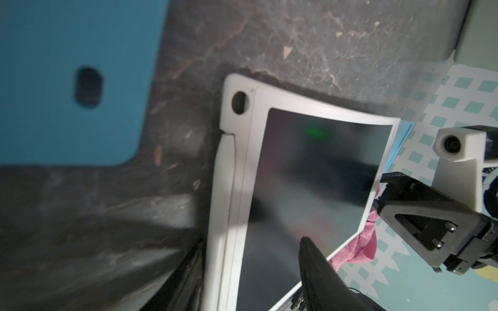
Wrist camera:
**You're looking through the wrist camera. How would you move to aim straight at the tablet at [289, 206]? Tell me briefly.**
Needs 0.025m to the right and 0.009m up to point at the tablet at [289, 206].

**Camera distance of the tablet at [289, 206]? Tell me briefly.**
About 0.111m.

